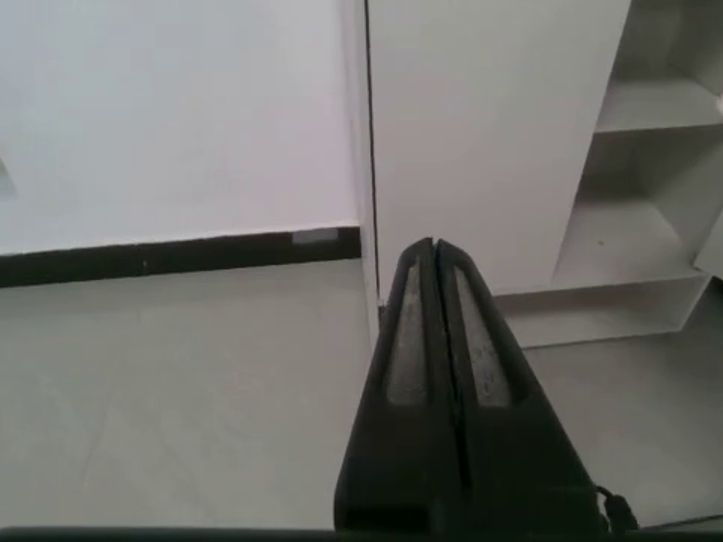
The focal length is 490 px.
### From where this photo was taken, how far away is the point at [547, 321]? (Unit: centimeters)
76.5 centimeters, roughly.

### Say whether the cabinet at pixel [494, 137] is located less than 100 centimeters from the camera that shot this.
Yes.

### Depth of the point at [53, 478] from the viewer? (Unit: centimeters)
63.4 centimeters from the camera.

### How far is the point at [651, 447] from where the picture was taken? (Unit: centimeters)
I'd say 62.4 centimeters.

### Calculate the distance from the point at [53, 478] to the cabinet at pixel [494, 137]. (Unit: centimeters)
Around 67.4 centimeters.

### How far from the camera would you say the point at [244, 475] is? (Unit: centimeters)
62.1 centimeters from the camera.

